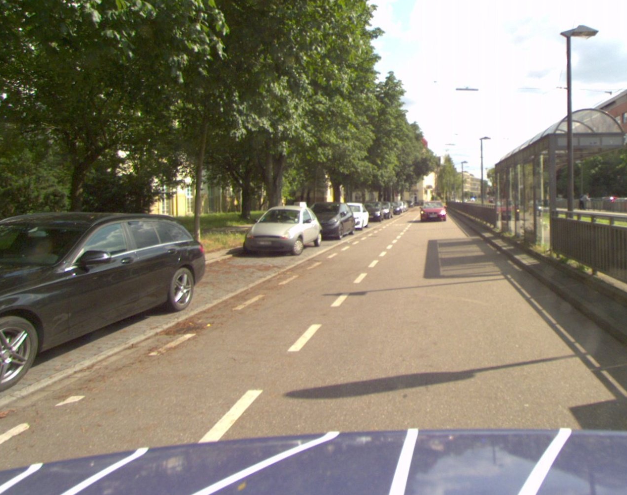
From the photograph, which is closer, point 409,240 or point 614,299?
point 614,299

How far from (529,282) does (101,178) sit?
27996mm

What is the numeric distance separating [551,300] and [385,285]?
3284mm

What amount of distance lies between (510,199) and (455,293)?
7390mm

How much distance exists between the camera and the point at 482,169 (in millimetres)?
22335

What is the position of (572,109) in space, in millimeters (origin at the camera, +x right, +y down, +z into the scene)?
(4930, -2615, 7568)

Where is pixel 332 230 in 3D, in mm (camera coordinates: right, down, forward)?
(919, -662, 18075)

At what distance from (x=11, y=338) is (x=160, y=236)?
2654mm

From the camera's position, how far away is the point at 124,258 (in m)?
6.34

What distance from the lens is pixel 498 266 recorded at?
33.2ft

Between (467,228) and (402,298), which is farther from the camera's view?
(467,228)

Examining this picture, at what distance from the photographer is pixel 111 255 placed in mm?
6343

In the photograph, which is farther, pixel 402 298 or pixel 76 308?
pixel 402 298

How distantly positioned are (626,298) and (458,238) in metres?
12.6

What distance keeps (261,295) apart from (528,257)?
6256mm

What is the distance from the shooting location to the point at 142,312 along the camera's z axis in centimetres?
684

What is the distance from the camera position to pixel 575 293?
6379mm

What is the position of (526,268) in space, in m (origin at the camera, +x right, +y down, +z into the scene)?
(4.59, 0.48, 9.02)

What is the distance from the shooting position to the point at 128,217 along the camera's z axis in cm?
3339

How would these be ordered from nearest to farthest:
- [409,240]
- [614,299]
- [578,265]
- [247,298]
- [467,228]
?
[614,299], [578,265], [247,298], [409,240], [467,228]

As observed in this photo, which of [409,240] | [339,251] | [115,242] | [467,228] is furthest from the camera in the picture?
[467,228]

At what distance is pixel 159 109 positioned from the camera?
14028 millimetres

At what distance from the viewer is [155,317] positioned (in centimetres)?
696
